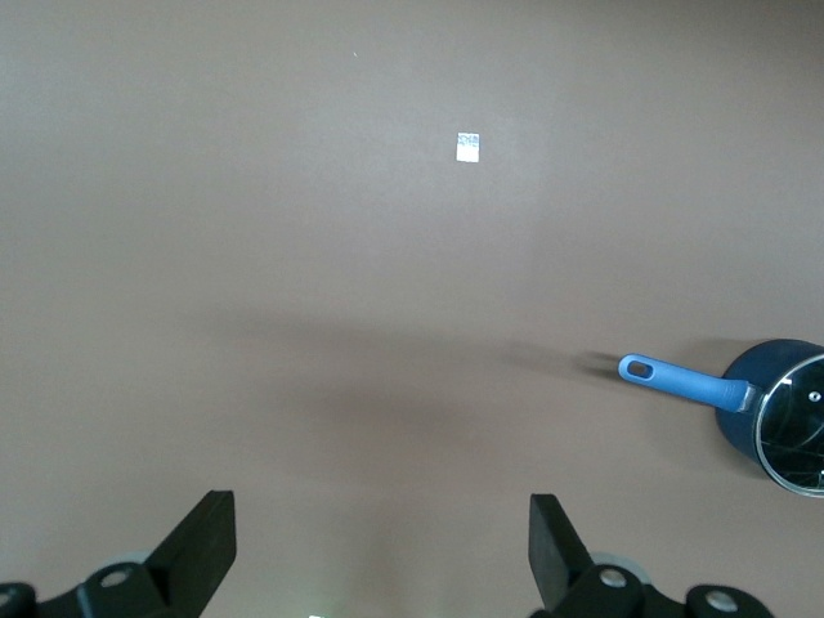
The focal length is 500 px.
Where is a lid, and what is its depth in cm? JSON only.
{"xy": [791, 419], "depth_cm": 55.5}
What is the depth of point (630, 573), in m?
0.105
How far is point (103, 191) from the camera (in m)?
0.571
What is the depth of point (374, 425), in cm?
62.7
